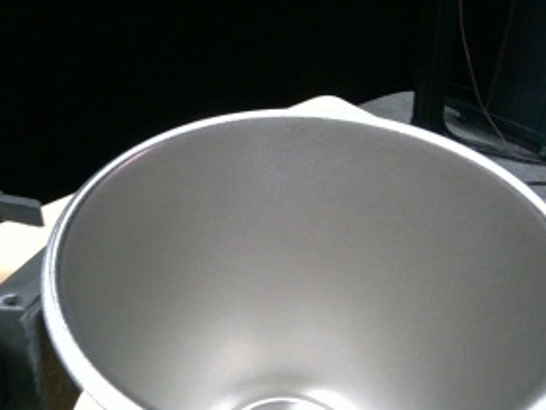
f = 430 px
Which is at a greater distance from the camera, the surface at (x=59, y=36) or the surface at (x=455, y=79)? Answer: the surface at (x=455, y=79)
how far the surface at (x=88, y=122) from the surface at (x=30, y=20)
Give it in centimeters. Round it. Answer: 20 cm
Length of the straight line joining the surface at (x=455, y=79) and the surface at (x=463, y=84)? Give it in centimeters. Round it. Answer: 3 cm
